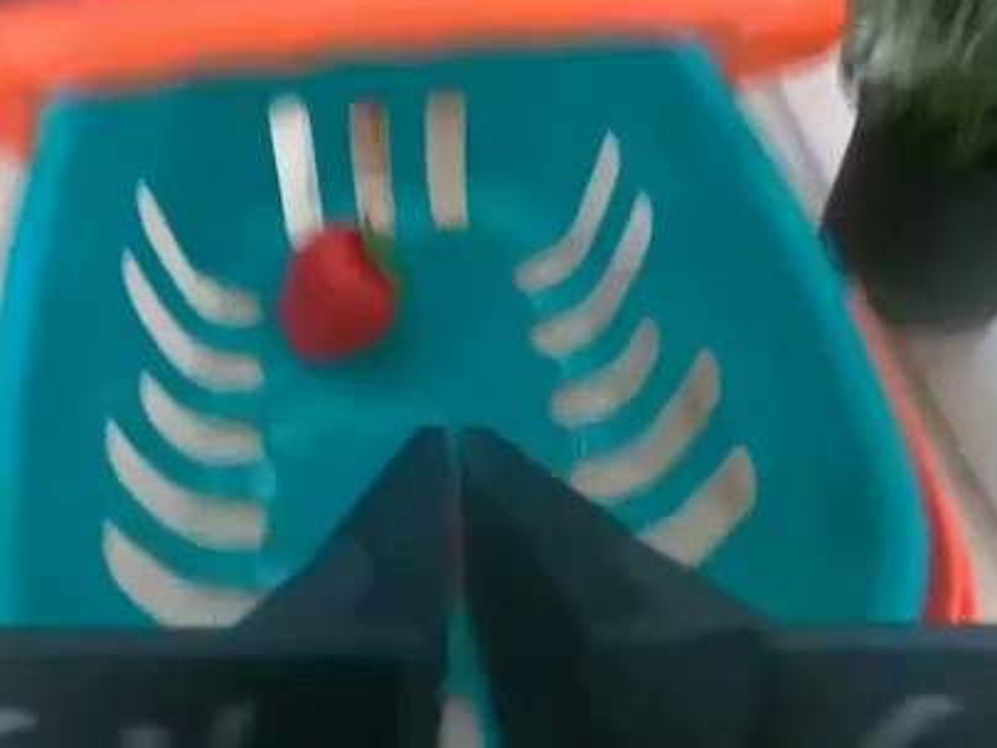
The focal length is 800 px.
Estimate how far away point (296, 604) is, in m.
0.06
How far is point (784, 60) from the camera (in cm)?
13.5
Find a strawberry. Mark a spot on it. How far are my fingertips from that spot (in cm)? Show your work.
Where the fingertips would meet: at (464, 451), depth ≈ 10.9 cm
Strawberry: at (340, 296), depth ≈ 24.4 cm
Forward = object depth − fingertip depth = 24.4 − 10.9 = 13.5 cm
Right of the fingertips ≈ -2.5 cm
Down from the fingertips ≈ -2.4 cm
Distance = √(forward² + right² + down²) = √(13.5² + (-2.5)² + (-2.4)²) = 13.9 cm
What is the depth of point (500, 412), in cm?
24.9
